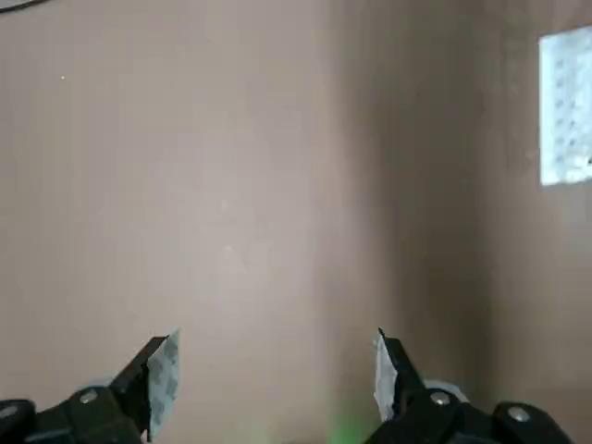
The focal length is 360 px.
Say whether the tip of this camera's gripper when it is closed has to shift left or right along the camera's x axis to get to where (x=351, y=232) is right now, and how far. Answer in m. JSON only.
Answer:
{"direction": "right", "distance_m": 0.099}

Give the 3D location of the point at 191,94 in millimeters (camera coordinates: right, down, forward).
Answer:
(-162, -202, 547)

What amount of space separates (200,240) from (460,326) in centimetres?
48.4

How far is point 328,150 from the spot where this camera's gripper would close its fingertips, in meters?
0.45

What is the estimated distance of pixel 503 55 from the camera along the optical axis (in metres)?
0.53

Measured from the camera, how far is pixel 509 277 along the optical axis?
620mm

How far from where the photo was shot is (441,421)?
86 millimetres

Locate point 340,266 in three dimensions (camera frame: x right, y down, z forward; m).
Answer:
(0.074, 0.068, 0.616)

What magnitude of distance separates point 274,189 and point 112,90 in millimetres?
290

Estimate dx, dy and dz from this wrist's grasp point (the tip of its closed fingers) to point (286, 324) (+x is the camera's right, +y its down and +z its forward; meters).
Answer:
(-0.012, 0.124, 0.487)

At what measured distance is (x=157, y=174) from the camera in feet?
1.89

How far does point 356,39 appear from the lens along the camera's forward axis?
52.7 centimetres

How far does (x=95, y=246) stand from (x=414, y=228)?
54.0cm

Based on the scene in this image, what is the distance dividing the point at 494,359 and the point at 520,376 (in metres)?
0.07

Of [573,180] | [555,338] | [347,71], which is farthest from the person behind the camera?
[555,338]

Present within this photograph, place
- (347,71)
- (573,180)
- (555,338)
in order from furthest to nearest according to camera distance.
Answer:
(555,338) > (573,180) > (347,71)

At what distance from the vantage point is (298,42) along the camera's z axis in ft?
1.73

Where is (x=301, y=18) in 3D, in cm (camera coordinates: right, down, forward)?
(0.5, -30.4, 52.0)

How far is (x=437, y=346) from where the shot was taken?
2.146 ft

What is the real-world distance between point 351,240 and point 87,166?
1.462 ft

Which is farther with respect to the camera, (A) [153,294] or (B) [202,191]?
(A) [153,294]

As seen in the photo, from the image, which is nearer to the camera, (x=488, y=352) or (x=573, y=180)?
(x=573, y=180)

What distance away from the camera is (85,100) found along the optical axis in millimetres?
549

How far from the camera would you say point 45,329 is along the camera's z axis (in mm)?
646

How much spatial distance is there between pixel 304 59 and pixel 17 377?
0.77 meters

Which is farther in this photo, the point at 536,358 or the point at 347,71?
the point at 536,358

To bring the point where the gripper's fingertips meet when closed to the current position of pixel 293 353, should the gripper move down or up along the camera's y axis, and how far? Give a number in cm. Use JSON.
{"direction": "down", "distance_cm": 18.2}
